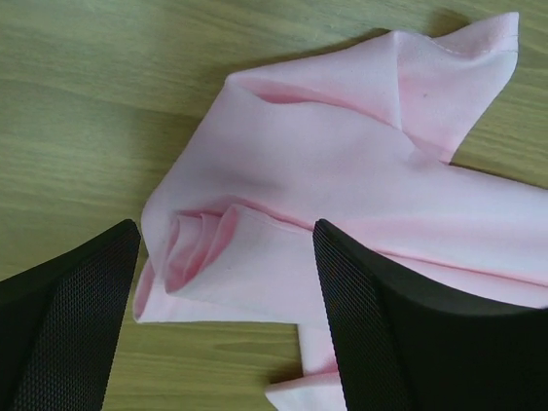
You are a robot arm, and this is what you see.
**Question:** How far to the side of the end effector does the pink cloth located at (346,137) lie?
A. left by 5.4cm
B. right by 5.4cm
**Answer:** B.

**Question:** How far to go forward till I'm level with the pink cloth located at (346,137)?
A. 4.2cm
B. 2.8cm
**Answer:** A.

